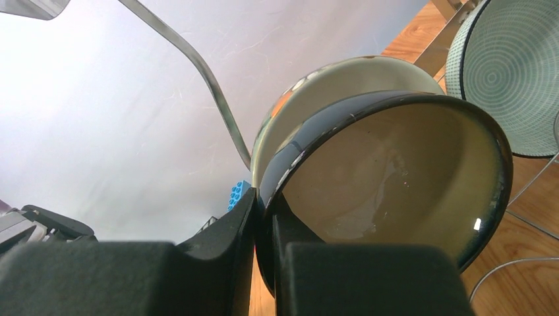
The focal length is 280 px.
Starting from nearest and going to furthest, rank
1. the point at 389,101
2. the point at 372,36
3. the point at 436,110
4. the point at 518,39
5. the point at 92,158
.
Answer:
the point at 389,101, the point at 436,110, the point at 518,39, the point at 372,36, the point at 92,158

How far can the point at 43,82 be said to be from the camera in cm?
52.8

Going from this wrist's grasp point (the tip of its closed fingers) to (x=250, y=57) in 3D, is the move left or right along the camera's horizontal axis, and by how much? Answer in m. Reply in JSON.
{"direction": "left", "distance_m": 0.046}

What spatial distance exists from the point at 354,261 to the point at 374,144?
0.435 ft

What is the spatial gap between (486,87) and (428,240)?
0.121 metres

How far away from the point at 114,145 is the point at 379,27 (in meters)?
0.598

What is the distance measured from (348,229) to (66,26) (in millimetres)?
593

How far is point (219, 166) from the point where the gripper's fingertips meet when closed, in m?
0.518

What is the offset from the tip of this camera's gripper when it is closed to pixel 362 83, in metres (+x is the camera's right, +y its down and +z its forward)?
(0.059, -0.065, 0.028)

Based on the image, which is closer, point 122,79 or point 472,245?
point 472,245

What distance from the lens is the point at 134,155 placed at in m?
0.615

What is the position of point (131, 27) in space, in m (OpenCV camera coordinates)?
(-0.263, -0.234, 0.509)

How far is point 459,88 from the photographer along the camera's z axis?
163 mm

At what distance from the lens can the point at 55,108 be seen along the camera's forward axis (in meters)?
0.551

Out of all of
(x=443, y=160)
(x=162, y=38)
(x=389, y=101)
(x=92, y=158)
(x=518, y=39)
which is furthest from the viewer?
(x=92, y=158)

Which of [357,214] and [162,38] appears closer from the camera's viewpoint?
[357,214]

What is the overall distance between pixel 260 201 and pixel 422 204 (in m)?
0.104

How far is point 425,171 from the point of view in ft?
0.521

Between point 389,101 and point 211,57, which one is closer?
point 389,101

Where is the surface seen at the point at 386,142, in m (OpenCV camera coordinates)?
(0.060, -0.008, 0.155)

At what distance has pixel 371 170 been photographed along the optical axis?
163mm

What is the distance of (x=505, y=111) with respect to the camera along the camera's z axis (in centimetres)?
19.9

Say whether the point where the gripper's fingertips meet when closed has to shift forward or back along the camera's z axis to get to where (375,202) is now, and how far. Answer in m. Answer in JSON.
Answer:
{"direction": "forward", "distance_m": 0.022}

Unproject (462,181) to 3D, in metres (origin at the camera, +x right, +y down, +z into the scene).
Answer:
(0.100, 0.014, 0.151)

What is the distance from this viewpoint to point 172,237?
0.727 m

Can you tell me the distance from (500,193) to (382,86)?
0.288 ft

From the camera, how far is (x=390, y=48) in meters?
0.506
